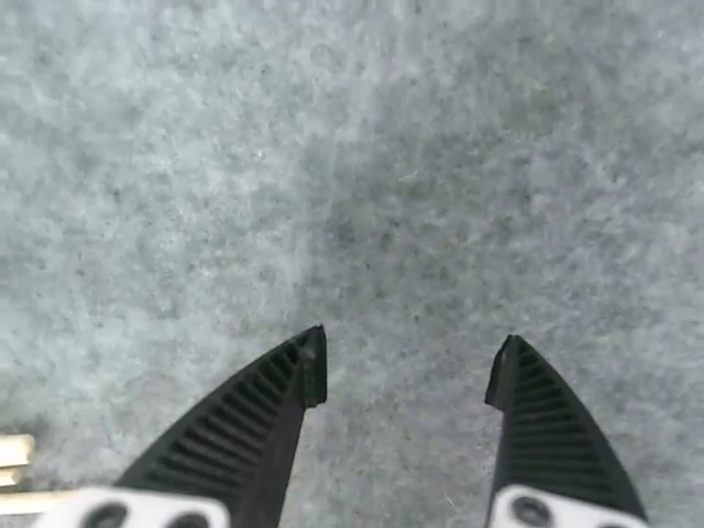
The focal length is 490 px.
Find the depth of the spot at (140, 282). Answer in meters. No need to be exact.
Close to 0.13 meters.

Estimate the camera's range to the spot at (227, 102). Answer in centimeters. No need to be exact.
13 centimeters or so.

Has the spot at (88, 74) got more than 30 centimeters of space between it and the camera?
no

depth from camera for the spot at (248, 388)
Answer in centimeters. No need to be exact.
It's about 10 centimeters away.

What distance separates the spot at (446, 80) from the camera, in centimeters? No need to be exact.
Maybe 12 centimeters.

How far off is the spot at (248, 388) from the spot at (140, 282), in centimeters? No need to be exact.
roughly 5 centimeters

